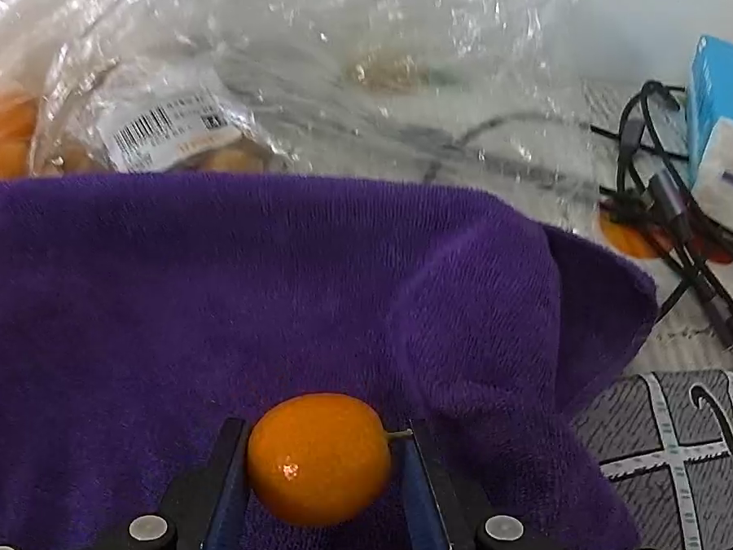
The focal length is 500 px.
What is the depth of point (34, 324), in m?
0.17
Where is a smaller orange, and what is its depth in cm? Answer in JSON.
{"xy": [318, 458], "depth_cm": 10.1}
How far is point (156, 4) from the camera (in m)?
0.19
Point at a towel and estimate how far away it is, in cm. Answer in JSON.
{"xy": [121, 322], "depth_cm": 16.5}
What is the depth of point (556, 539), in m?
0.09
